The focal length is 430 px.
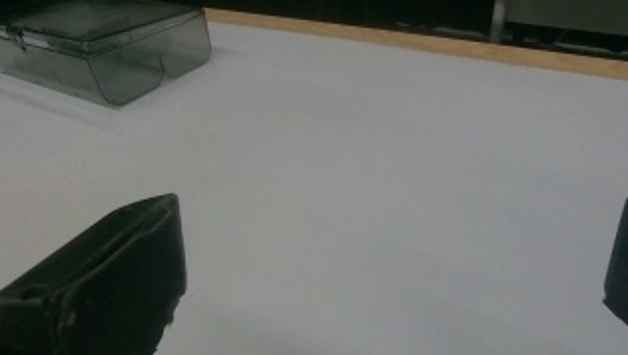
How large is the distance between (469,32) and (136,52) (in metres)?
1.90

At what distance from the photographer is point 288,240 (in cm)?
22.7

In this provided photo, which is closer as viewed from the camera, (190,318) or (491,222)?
(190,318)

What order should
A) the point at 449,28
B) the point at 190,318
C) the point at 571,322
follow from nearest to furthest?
the point at 571,322
the point at 190,318
the point at 449,28

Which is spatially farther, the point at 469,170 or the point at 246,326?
the point at 469,170

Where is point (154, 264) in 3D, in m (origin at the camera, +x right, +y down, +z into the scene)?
(-0.027, 0.015, 0.076)

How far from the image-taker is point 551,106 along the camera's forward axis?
1.029 ft

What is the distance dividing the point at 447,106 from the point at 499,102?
41 millimetres

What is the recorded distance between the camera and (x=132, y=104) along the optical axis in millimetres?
373

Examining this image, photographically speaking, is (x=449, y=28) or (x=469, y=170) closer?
(x=469, y=170)

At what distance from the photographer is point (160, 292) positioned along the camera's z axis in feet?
0.26

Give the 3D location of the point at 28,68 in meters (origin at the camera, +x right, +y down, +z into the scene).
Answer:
(-0.254, -0.097, 0.411)

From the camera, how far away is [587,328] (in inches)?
6.61

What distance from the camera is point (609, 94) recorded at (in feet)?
1.05

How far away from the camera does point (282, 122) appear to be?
0.33m

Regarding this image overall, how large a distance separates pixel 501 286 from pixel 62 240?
0.23 m

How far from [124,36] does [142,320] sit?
33.9 centimetres

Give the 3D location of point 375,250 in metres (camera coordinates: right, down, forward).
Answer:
(0.031, 0.037, 0.216)

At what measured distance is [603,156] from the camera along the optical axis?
259 millimetres

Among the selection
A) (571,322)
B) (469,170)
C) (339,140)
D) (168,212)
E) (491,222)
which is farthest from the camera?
(339,140)

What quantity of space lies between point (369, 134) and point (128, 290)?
0.25 metres

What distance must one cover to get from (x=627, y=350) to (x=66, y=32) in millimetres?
421

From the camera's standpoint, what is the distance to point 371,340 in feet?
0.58
